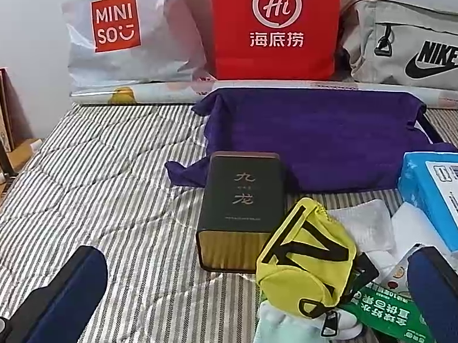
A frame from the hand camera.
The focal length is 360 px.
The red paper bag at column 275, row 10 is where the yellow pouch needs to go. Does it have to move closer to the camera or farther from the camera? Answer: Farther.
In this wrist-camera image, is the yellow pouch closer to the camera than the grey Nike bag at column 425, row 45 or farther from it? Answer: Closer.
depth relative to the camera, the dark tin box at column 241, row 209 vs the grey Nike bag at column 425, row 45: farther or closer? Answer: Closer.
The purple cloth at column 322, row 133 is the target. Does the dark tin box at column 241, row 209 need to go farther from the camera or closer to it to reach it? Answer with one word. Answer: Farther.
From the camera's view, to reach the white Miniso bag at column 130, row 4, which way must the yellow pouch travel horizontally? Answer: Left.
Hey, can you tell me if the dark tin box at column 241, row 209 is wider than 10 centimeters? Answer: No.
